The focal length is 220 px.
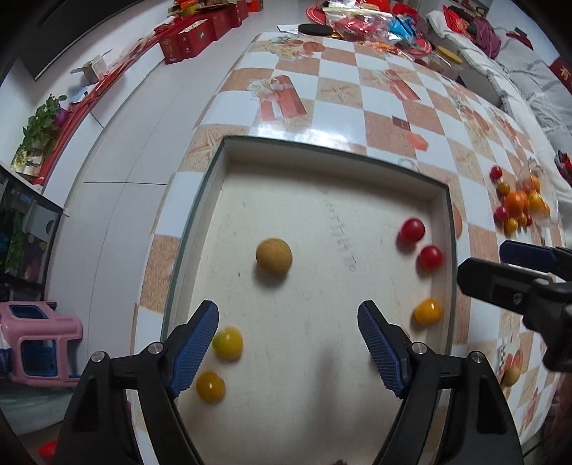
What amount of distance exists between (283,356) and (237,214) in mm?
119

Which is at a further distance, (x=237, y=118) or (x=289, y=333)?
(x=237, y=118)

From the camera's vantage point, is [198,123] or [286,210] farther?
[198,123]

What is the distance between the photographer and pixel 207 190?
16.2 cm

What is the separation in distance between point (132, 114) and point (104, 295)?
1128mm

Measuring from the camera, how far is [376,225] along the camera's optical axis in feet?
0.59

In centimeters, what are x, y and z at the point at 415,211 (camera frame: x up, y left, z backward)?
(3.1, -12.3, -18.7)

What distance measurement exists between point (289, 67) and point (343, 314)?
334 millimetres

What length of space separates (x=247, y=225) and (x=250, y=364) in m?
0.11

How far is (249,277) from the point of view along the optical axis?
0.545 ft

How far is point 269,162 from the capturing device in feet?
0.62

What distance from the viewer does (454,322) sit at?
0.425 ft

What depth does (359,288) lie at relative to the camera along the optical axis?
0.542 ft

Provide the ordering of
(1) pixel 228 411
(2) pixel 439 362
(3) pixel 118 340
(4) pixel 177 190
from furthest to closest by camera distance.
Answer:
1. (3) pixel 118 340
2. (4) pixel 177 190
3. (1) pixel 228 411
4. (2) pixel 439 362

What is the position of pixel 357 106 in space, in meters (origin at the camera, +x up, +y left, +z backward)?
(0.176, -0.089, -0.233)

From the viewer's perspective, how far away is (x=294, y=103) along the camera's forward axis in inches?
8.98

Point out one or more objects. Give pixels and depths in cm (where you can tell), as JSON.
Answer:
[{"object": "pink stool", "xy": [35, 340]}, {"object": "shallow white tray", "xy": [221, 150], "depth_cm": 16.7}, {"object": "tan round fruit", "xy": [274, 255], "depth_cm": 14.7}]

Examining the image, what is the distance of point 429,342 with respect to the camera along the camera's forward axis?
14.9 cm
